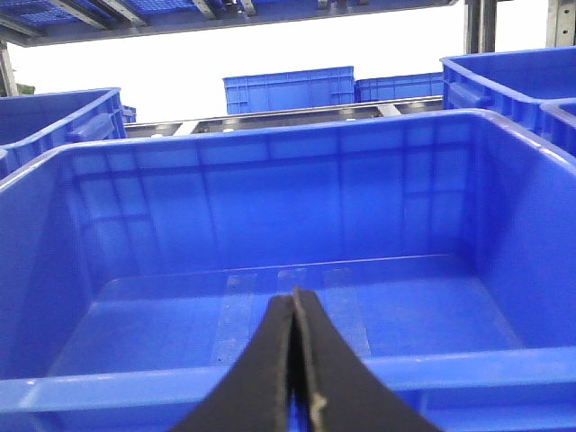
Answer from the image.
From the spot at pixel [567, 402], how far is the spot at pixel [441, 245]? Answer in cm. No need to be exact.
approximately 33 cm
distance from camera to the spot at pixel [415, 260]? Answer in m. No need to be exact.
approximately 0.49 m
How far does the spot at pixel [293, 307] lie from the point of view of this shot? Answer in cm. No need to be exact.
approximately 10 cm
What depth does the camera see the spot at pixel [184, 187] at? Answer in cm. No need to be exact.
approximately 46 cm
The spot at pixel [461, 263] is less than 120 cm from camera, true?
yes
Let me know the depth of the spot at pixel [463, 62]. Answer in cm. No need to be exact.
approximately 73 cm
